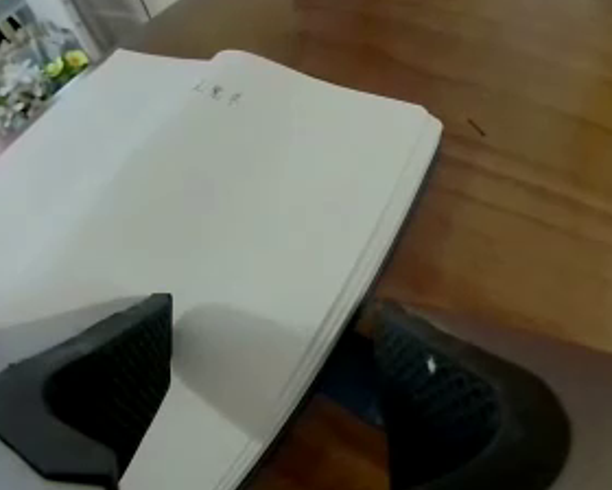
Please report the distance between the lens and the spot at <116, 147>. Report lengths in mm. about 164 millimeters
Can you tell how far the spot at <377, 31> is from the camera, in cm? about 18.3 centimeters
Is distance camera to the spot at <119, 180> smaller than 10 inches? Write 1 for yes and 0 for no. 1
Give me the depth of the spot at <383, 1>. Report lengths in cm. about 19.8 centimeters
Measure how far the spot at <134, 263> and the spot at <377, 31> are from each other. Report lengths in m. about 0.196 meters
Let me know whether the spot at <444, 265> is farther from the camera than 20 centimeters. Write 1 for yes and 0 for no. 0
